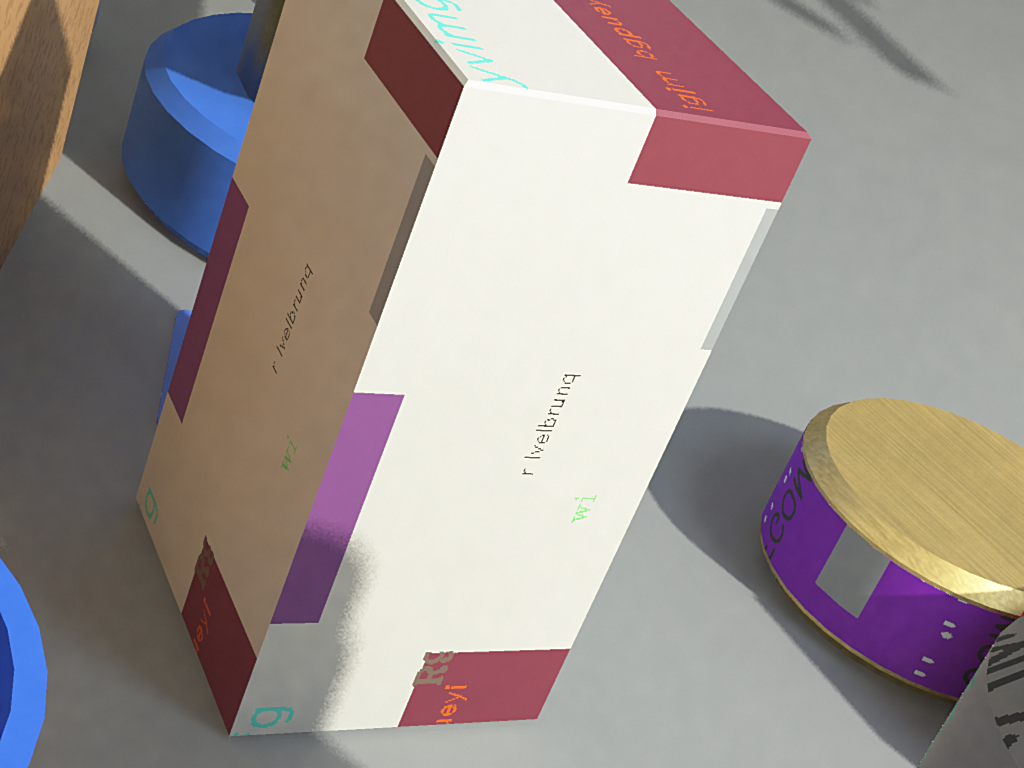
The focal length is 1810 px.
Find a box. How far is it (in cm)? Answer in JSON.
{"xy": [447, 346], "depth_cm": 29.8}
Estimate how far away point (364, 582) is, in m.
0.323
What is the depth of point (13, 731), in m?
0.160
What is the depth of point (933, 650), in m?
0.413
